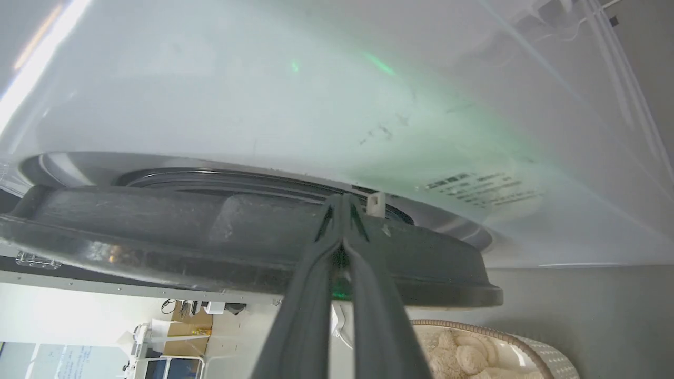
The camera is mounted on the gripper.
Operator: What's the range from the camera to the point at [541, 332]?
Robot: About 44.3 cm
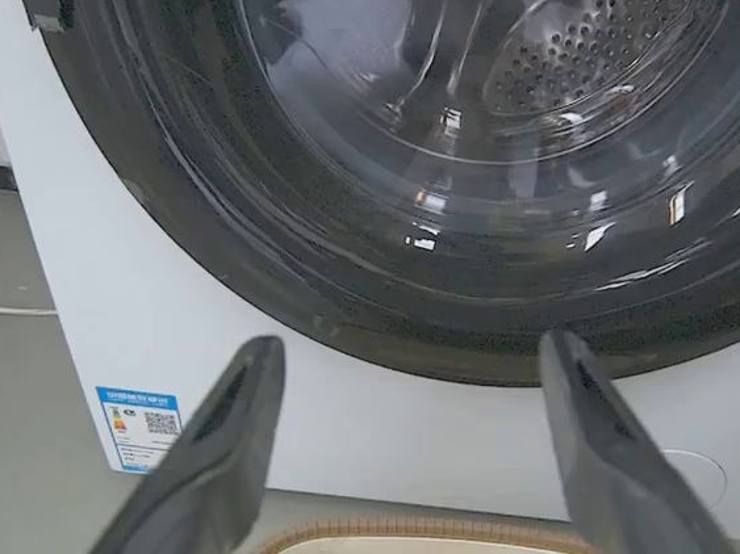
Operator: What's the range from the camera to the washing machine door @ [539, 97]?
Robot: About 40.5 cm
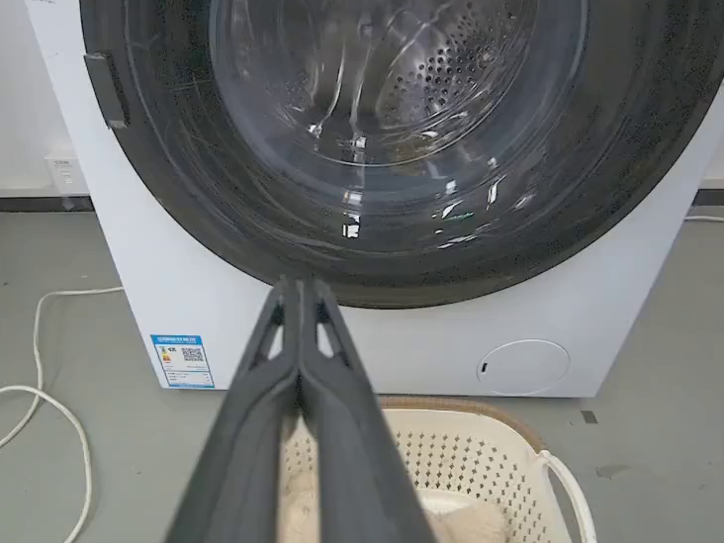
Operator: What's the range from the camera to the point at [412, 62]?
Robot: About 45.4 cm
